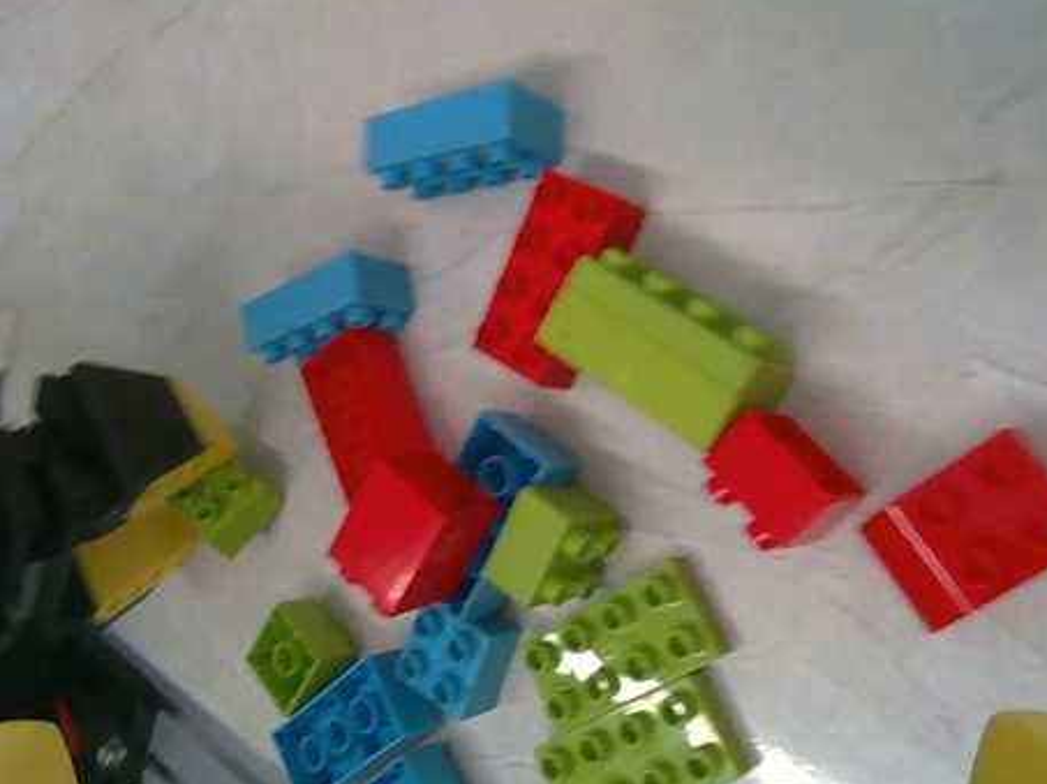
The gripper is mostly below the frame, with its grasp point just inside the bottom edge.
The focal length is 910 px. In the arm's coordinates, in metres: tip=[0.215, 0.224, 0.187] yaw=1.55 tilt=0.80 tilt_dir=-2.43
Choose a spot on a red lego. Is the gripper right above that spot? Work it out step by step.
Red lego: at (985, 523)
Going straight down, the gripper lands at: (902, 605)
Gap right in the picture ~ 0.024 m
Gap up in the picture ~ 0.021 m
Picture right, in the arm's axes = (cos(yaw), sin(yaw)) = (cos(1.55), sin(1.55)) = (0.021, 1.000)
Picture up, in the arm's axes = (-sin(yaw), cos(yaw)) = (-1.000, 0.021)
Move = gap right * picture right + gap up * picture up = 0.024 * (0.021, 1.000) + 0.021 * (-1.000, 0.021) = (-0.020, 0.024) m
Goal = tip + move = (0.215, 0.224) + (-0.020, 0.024) = (0.195, 0.248) m
Length of the move = sqrt((-0.020)**2 + 0.024**2) = 0.031 m
Lined up (within 0.02 m)? 0.031 >= 0.02, so no
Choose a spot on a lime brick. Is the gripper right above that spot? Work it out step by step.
Lime brick: at (558, 540)
Going straight down, the gripper lands at: (902, 605)
Gap right in the picture ~ -0.087 m
Gap up in the picture ~ 0.018 m
Picture right, in the arm's axes = (cos(yaw), sin(yaw)) = (cos(1.55), sin(1.55)) = (0.021, 1.000)
Picture up, in the arm's axes = (-sin(yaw), cos(yaw)) = (-1.000, 0.021)
Move = gap right * picture right + gap up * picture up = -0.087 * (0.021, 1.000) + 0.018 * (-1.000, 0.021) = (-0.020, -0.087) m
Goal = tip + move = (0.215, 0.224) + (-0.020, -0.087) = (0.195, 0.137) m
Length of the move = sqrt((-0.020)**2 + (-0.087)**2) = 0.089 m
Lined up (within 0.02 m)? 0.089 >= 0.02, so no
